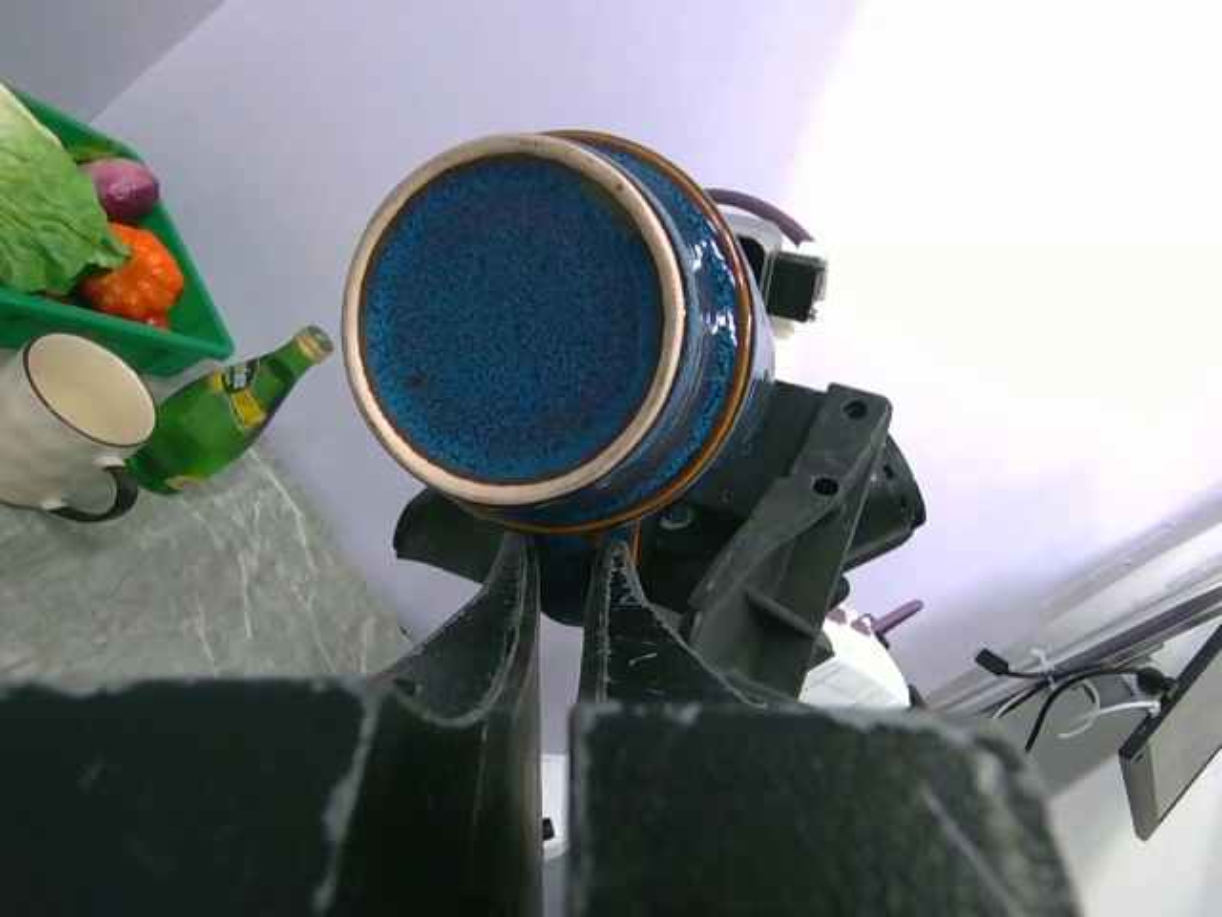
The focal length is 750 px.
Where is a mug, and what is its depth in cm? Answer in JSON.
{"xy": [79, 409], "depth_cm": 46.8}
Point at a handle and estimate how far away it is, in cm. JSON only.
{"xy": [125, 482], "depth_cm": 47.6}
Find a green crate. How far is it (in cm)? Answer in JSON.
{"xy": [197, 335], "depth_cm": 68.9}
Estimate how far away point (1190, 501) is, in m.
0.782
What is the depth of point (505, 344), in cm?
10.4
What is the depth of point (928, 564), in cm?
81.2
